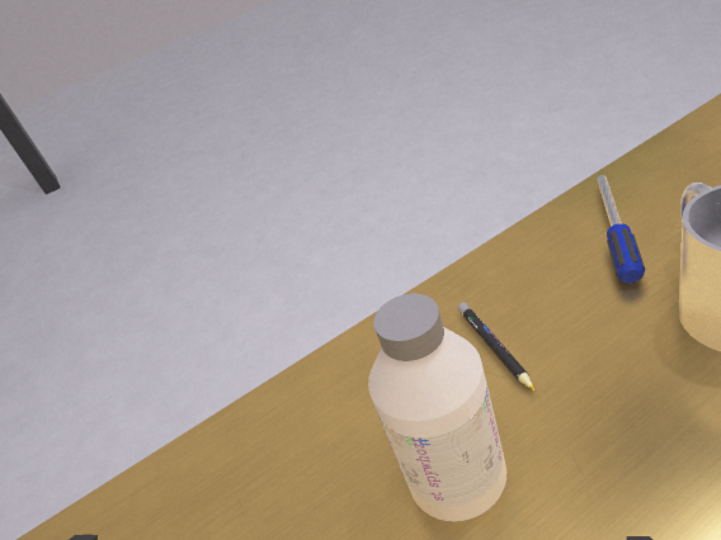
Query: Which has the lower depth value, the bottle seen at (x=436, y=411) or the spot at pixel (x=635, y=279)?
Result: The bottle seen at (x=436, y=411)
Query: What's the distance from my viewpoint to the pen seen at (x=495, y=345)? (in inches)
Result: Around 16.1 inches
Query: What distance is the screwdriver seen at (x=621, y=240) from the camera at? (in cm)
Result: Around 43.7 centimetres
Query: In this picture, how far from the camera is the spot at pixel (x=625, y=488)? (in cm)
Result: Around 31.8 centimetres
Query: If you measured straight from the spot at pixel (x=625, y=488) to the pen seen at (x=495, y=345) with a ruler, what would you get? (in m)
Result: Around 0.121 metres
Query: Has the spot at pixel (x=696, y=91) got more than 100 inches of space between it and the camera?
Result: Nope
